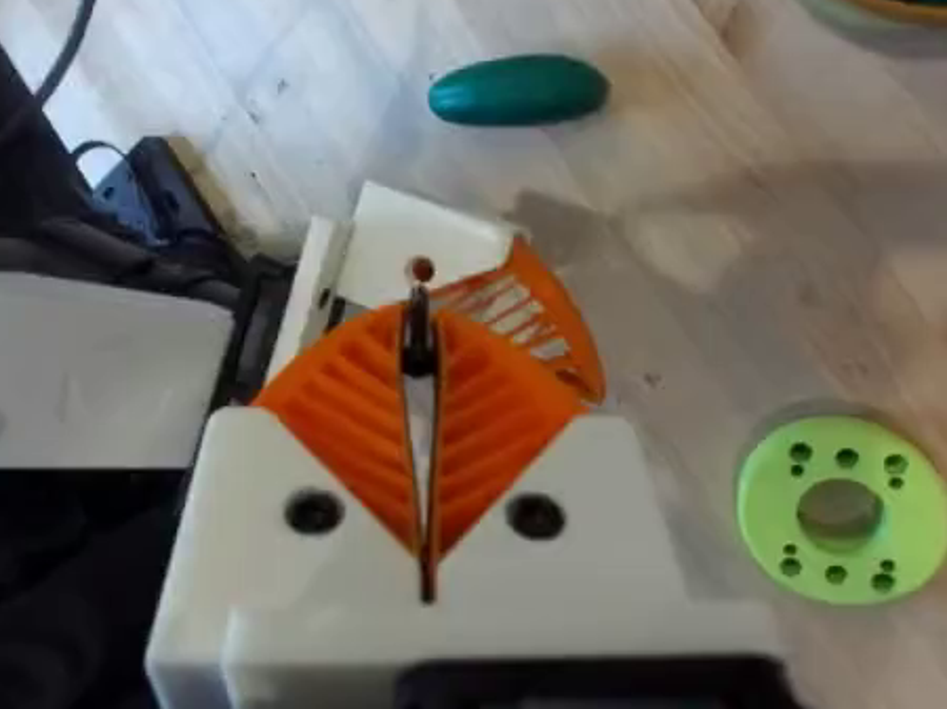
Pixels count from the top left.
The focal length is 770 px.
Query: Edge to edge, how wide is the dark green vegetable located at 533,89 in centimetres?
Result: 3
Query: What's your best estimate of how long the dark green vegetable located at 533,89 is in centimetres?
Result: 9
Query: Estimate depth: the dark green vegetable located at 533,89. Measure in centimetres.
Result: 38
